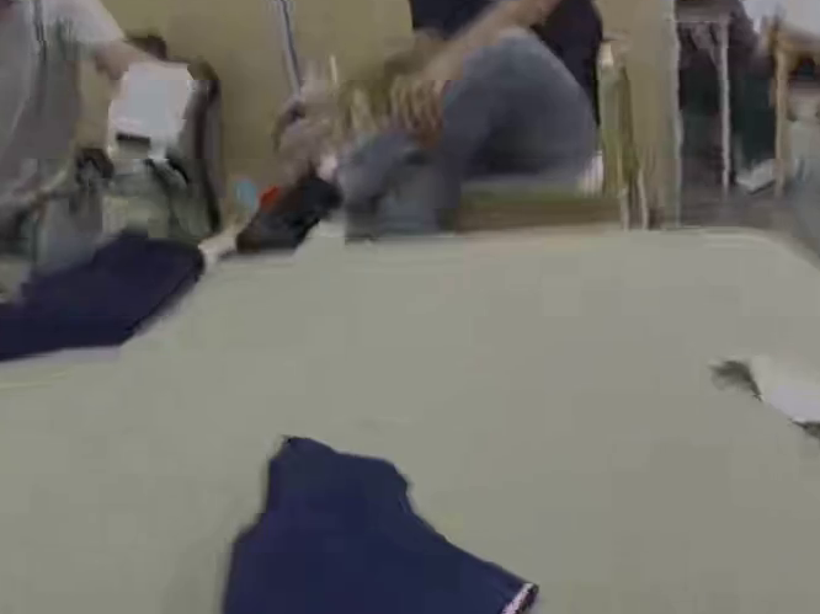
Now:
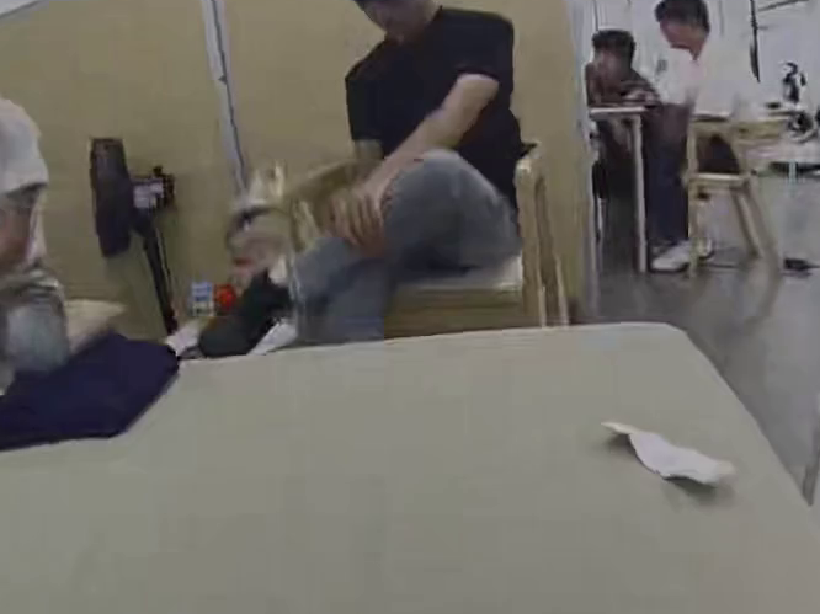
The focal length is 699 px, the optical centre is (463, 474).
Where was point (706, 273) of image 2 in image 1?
[792, 194]
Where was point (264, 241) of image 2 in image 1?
[314, 137]
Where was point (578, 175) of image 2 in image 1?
[662, 78]
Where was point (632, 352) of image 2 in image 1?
[742, 264]
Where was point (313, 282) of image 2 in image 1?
[365, 178]
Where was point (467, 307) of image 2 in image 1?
[541, 208]
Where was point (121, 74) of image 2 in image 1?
out of view
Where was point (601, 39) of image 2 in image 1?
out of view
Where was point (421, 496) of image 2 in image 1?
[484, 429]
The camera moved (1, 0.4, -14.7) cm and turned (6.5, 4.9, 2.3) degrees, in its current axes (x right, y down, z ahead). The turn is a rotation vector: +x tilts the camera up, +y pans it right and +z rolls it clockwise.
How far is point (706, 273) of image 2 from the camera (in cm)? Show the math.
Match in image 1: (792, 194)
Lens distortion: too large to triangulate
Estimated depth: about 299.6 cm
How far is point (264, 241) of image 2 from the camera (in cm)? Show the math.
Match in image 1: (314, 137)
Lens distortion: too large to triangulate
Estimated depth: about 176.8 cm
